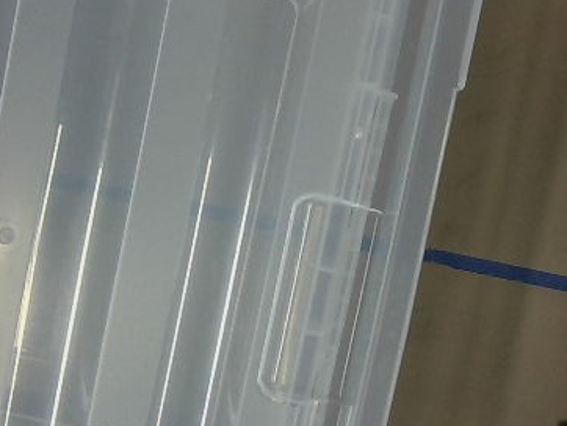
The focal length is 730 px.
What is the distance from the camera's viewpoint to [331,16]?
0.404m

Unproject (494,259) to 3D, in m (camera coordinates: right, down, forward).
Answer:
(0.138, 0.030, 0.480)

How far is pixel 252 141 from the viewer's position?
0.446 m

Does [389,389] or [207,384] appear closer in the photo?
[389,389]

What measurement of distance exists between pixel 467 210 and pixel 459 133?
0.050 metres

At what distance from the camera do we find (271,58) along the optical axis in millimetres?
439

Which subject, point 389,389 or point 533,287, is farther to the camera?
point 533,287

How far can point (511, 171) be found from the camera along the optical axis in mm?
475

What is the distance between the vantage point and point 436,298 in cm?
48.3

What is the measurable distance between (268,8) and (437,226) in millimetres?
178

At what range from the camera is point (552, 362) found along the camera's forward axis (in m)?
0.486

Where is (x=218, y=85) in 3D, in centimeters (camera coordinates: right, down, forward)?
(-4.0, -7.8, 44.1)

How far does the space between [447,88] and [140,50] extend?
21.4 centimetres

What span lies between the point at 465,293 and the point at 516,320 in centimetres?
3.7

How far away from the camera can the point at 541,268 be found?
1.575 feet

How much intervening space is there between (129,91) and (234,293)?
0.460 feet

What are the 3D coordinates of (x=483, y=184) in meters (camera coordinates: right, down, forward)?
(0.130, -0.019, 0.476)

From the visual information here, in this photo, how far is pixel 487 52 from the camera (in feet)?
1.536

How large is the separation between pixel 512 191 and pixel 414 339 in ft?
0.381

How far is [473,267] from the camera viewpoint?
0.481 meters

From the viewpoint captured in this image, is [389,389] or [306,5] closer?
[389,389]
